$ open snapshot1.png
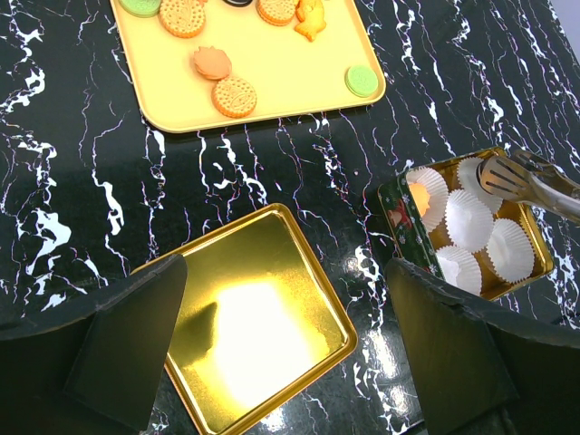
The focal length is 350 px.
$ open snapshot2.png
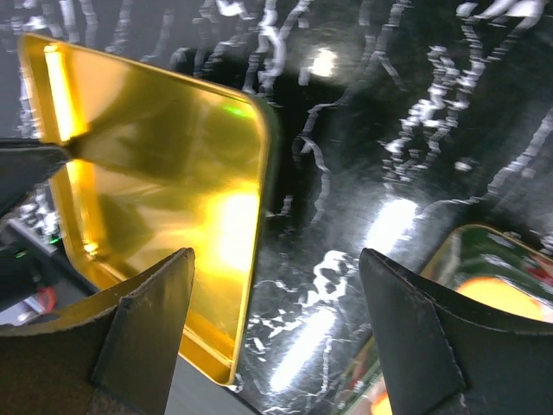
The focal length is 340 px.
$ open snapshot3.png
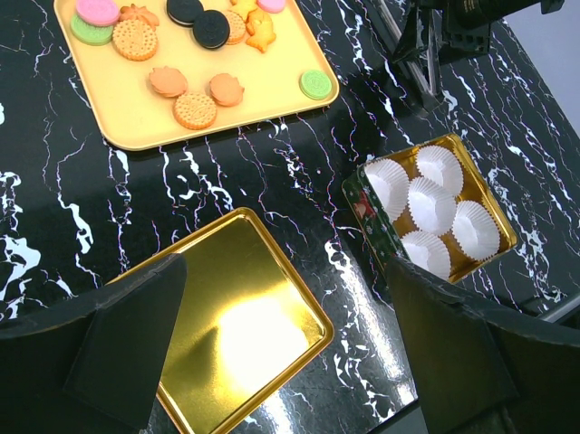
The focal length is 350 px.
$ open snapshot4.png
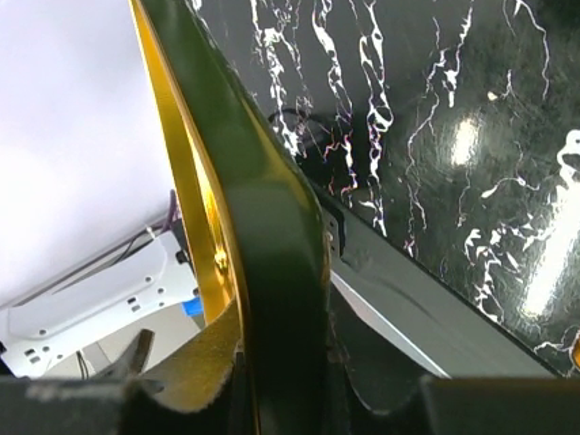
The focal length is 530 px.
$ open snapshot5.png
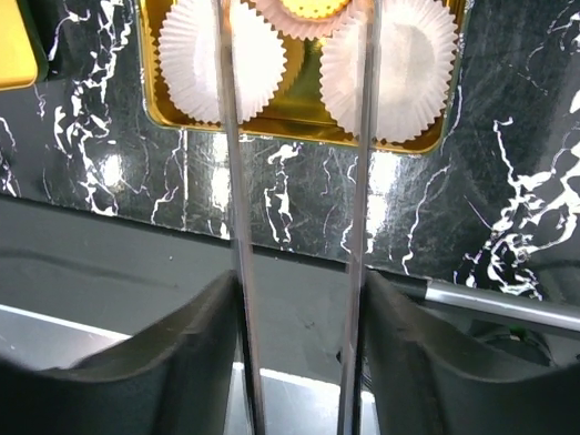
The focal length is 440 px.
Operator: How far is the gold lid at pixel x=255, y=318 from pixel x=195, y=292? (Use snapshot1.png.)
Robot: 6.4 cm
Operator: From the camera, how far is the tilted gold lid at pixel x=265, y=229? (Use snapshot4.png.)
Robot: 9.3 cm
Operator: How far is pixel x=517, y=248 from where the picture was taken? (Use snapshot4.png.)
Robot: 36.7 cm
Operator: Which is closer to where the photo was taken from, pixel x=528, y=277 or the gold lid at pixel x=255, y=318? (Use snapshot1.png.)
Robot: the gold lid at pixel x=255, y=318
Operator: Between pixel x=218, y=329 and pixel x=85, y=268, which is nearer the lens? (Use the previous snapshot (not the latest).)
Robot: pixel x=218, y=329
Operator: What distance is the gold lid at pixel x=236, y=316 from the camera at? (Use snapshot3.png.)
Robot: 36.0 cm
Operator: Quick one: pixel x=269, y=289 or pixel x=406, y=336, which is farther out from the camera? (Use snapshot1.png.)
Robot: pixel x=269, y=289
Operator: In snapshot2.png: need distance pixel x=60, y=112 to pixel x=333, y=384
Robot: 28.8 cm
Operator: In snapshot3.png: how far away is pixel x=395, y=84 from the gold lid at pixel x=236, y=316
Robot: 41.7 cm
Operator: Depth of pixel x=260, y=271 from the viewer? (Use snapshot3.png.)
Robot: 38.1 cm
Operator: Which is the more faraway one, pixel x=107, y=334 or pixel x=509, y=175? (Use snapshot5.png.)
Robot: pixel x=107, y=334
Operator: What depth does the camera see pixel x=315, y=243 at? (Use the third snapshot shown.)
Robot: 41.5 cm
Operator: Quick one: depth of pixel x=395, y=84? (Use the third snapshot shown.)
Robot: 54.0 cm
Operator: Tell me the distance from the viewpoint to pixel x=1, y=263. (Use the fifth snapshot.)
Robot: 41.4 cm
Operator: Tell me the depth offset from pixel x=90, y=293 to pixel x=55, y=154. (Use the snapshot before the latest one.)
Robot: 23.0 cm
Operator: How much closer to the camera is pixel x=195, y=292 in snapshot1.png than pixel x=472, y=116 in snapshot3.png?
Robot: 23.5 cm
